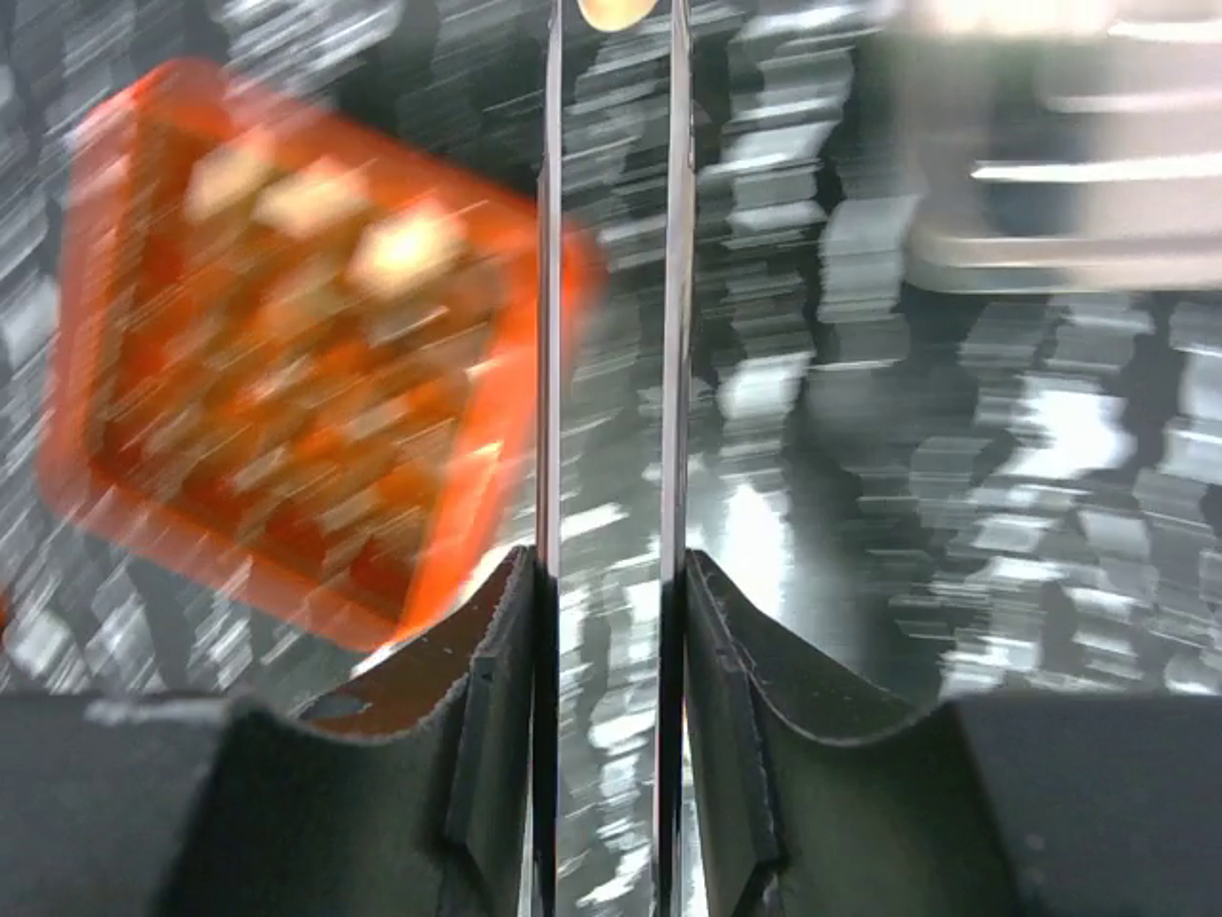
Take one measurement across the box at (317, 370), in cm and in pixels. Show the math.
Real span ≈ 20.5 cm
Opposite edges: (63, 260), (524, 460)
Apparent span = √((524 - 63)² + (460 - 260)²) = 503 px
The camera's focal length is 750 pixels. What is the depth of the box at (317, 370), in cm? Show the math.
Depth = focal length × real span / apparent span = 750 × 20.5 / 503 = 30.6 cm
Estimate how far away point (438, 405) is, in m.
0.335
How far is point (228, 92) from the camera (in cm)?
32.9
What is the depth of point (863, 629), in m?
0.339
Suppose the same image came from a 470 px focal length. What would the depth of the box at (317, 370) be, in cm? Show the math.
Depth = focal length × real span / apparent span = 470 × 20.5 / 503 = 19.2 cm
